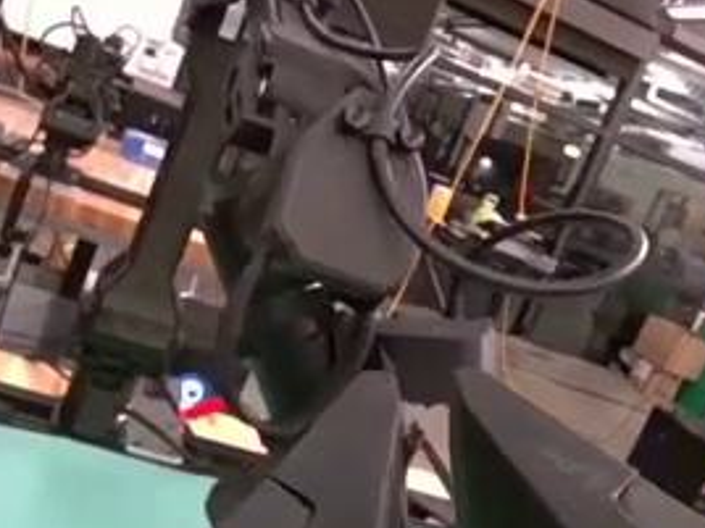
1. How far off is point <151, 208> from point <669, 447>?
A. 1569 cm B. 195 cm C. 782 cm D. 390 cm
D
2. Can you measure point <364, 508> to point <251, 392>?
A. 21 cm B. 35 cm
B
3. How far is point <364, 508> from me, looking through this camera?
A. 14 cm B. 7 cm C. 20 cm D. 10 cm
B
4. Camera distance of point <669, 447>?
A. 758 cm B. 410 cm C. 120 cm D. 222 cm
B
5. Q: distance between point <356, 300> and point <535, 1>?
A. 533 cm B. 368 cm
A
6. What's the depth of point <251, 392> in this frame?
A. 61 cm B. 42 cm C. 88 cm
B
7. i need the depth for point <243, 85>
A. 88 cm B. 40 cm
B
